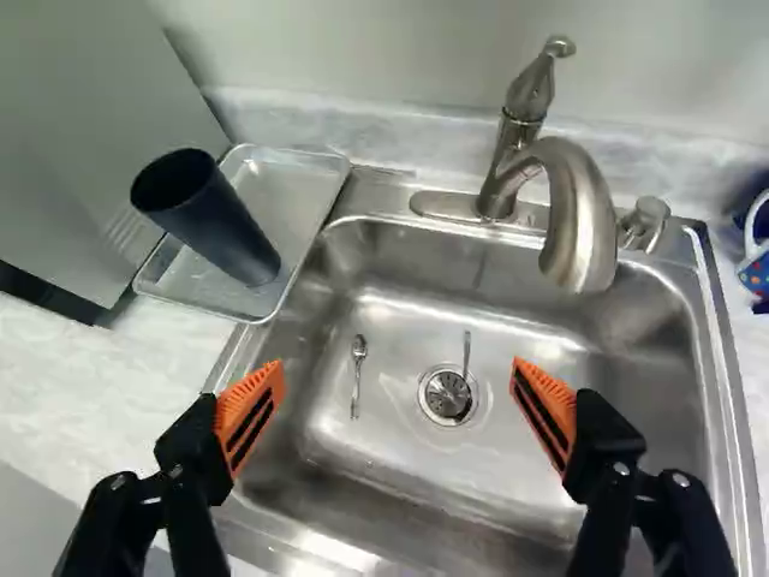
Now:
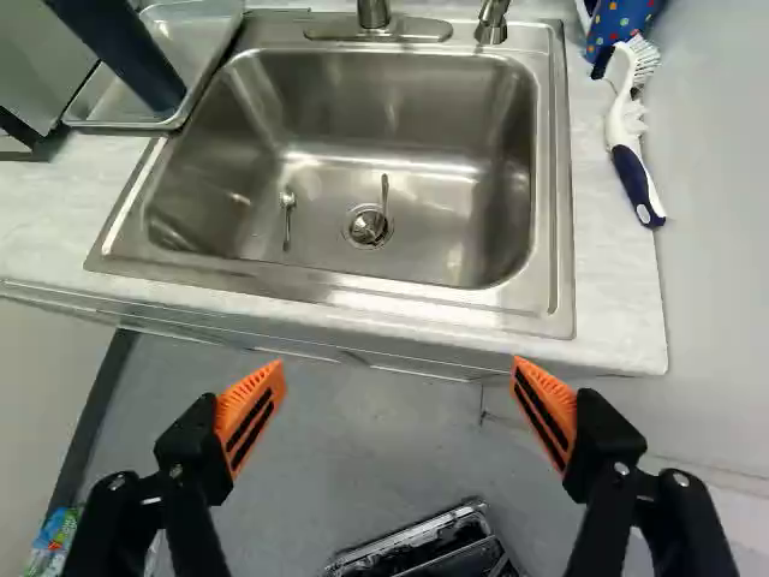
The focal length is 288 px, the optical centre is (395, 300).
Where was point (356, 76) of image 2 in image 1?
[462, 252]
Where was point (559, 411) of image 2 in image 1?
on the gripper
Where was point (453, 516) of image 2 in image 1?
out of view
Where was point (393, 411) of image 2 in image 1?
hidden
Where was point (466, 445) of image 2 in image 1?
out of view
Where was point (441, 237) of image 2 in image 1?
hidden
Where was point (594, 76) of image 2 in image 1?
[756, 310]
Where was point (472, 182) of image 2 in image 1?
[571, 356]
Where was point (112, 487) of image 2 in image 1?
on the gripper
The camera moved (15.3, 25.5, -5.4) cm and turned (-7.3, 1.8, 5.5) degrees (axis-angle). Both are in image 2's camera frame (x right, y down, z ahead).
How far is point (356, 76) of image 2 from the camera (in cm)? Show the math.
In image 1: (462, 252)
Lens distortion: small
Without the rotation = (462, 252) rotated by (7.3, -1.8, -5.5) degrees = (448, 208)
Disparity in y = 208 − 76 = 132 px
Pixels from centre = 208 − 300 = -92 px
Depth = (focal length × move down − pixels from centre × move ahead) / disparity = (288 × 25.5 − (-92) × (-5.4)) / 132 = (7344 − 496.8) / 132 = 6847.2 / 132 = 51.9 cm
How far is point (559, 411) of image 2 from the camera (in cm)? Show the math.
In image 1: it moves with the camera, so can't triangulate
Depth ≈ 12.8 cm
